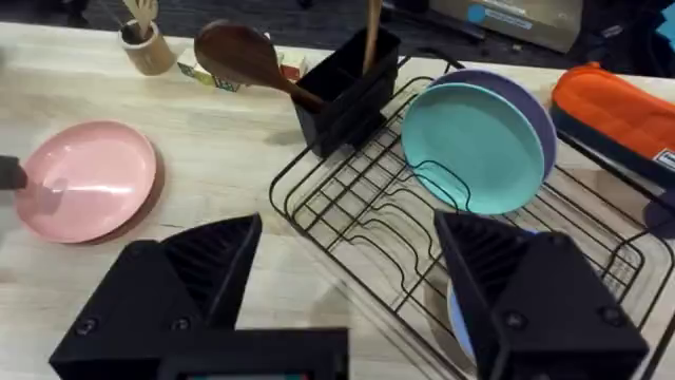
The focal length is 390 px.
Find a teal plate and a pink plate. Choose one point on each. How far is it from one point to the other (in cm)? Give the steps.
Teal plate: at (467, 132), depth ≈ 45.8 cm
Pink plate: at (90, 169), depth ≈ 53.3 cm
Offset across the image ≈ 50.0 cm
Depth offset = 53.3 − 45.8 = 7.5 cm
Straight-line distance = √(offset across the image² + depth offset²) = √(50.0² + 7.5²) = 50.6 cm
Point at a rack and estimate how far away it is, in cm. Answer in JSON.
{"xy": [350, 196], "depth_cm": 51.9}
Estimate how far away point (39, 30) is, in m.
0.63
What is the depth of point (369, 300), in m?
0.47
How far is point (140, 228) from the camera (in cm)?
50.1
